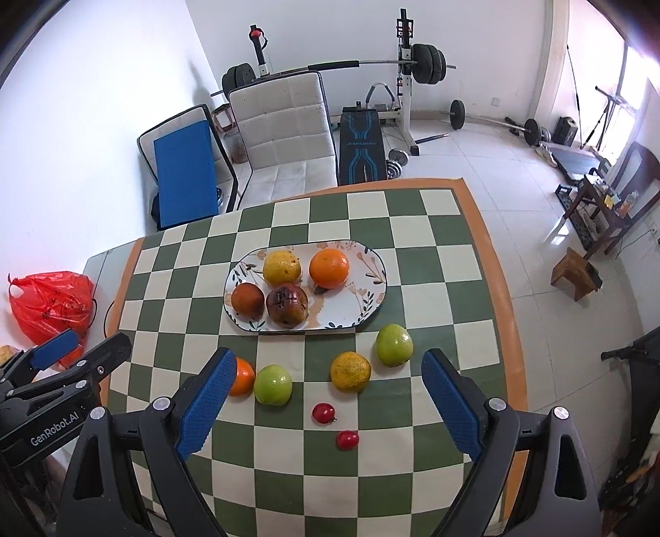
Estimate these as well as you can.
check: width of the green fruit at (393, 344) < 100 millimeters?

Yes

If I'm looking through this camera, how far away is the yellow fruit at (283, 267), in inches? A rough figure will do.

The depth is 15 inches.

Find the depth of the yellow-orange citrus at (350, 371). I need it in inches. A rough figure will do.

Looks like 12 inches.

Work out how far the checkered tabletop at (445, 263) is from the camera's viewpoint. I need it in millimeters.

That's 421 millimeters.

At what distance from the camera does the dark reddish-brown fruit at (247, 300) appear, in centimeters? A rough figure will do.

Its depth is about 38 centimeters.

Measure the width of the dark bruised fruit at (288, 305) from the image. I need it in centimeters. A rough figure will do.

About 6 centimeters, judging by the image.

